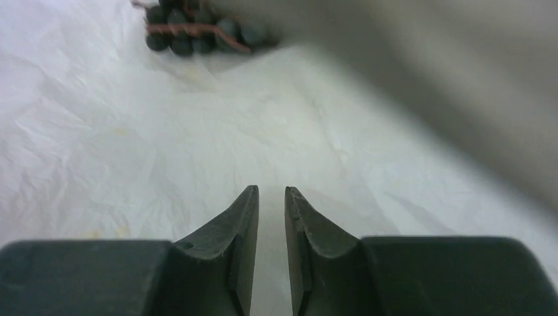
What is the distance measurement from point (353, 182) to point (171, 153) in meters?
0.13

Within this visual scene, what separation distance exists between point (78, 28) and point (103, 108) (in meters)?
0.10

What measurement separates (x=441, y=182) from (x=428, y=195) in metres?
0.01

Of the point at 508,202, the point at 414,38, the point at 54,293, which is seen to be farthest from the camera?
the point at 414,38

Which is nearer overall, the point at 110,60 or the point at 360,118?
the point at 360,118

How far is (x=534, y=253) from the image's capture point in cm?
14.4

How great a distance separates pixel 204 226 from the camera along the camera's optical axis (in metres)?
0.09

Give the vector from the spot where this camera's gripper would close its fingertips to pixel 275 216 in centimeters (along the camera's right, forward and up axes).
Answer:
(0.2, 3.0, -1.9)

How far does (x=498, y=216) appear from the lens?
6.13 inches

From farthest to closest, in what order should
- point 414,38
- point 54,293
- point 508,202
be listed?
point 414,38, point 508,202, point 54,293

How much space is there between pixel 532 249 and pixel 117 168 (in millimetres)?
264

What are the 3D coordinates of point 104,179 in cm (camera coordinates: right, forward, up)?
(-13.0, 21.3, -1.6)

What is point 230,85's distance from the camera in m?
0.22

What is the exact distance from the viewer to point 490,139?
0.566 ft

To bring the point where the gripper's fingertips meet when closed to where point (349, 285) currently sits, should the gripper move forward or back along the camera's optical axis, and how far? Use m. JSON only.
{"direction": "back", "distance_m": 0.106}

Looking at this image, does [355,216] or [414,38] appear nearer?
[355,216]

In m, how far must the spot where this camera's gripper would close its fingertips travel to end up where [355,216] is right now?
0.06

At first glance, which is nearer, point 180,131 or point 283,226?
point 283,226

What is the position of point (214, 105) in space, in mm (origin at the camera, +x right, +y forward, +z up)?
(-48, 219, 40)

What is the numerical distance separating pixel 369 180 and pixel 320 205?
35mm

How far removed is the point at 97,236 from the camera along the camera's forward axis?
199 millimetres

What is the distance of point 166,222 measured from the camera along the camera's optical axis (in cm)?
19.2

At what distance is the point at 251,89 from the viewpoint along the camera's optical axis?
0.22m

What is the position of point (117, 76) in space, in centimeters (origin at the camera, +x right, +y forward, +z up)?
(-14.0, 24.9, 7.1)

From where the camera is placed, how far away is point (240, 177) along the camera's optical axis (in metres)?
0.20

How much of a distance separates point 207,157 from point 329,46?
12.3 cm

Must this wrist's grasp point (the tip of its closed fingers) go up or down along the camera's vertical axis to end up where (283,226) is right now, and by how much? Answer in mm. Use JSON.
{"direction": "down", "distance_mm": 24}
